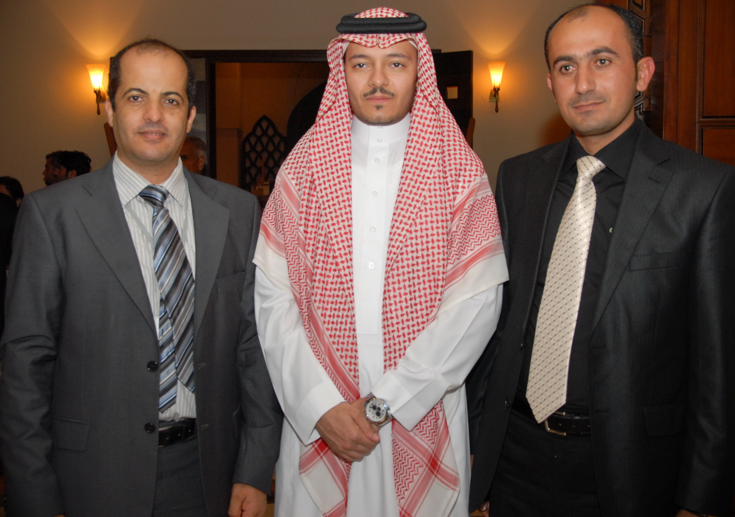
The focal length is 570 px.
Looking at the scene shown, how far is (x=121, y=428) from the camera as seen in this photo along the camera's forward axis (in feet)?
4.51

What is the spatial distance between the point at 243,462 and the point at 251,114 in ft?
25.3

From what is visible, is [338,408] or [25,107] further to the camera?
[25,107]

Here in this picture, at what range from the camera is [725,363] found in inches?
52.8

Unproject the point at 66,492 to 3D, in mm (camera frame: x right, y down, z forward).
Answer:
(-712, 553, 1373)

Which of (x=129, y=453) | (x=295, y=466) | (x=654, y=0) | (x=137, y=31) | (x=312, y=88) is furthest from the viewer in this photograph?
(x=312, y=88)

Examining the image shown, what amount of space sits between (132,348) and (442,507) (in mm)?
890

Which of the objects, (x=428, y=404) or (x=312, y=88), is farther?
(x=312, y=88)

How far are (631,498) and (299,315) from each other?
0.94 meters

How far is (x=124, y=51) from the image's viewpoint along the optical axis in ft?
5.12

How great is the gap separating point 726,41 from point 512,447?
1.93m

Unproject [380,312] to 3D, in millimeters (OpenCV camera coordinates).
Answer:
(37, 153, 1631)

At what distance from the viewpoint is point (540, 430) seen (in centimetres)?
150

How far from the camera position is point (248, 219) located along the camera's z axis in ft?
5.51

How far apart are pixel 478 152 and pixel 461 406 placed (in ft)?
14.1

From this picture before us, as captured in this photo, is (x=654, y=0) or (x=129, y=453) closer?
(x=129, y=453)

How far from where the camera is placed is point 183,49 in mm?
5489

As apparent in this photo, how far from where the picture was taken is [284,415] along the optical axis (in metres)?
1.66

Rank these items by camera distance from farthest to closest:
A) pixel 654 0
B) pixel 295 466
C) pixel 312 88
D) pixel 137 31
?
pixel 312 88
pixel 137 31
pixel 654 0
pixel 295 466

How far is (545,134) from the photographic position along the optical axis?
5461 millimetres

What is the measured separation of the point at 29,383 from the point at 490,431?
1160mm

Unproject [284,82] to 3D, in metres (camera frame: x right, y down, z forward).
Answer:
(-1.26, -2.68, 8.73)

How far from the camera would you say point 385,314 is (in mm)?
1579
